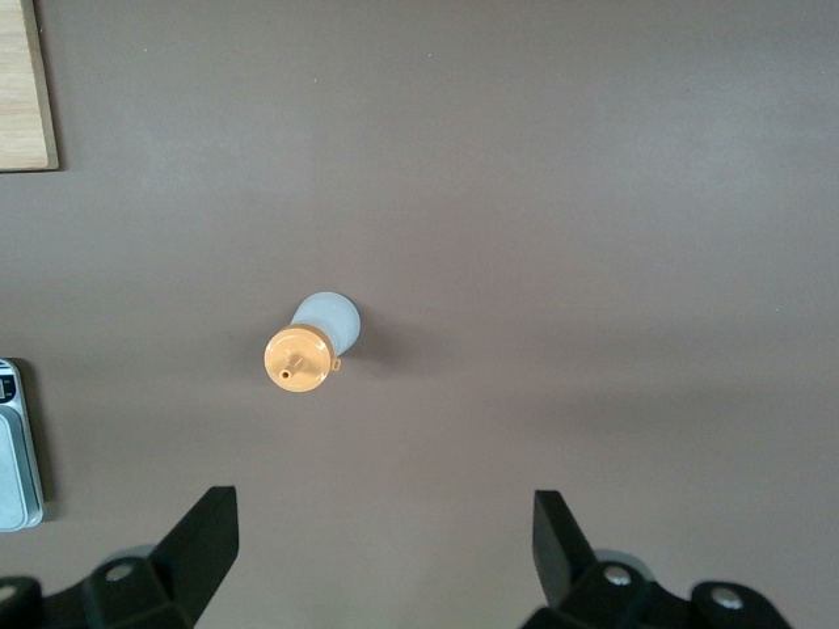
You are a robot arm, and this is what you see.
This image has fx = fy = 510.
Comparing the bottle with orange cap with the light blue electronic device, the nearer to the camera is the bottle with orange cap.
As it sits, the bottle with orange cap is 18.3 cm tall.
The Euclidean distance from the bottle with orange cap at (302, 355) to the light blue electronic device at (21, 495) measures 43.2 cm.
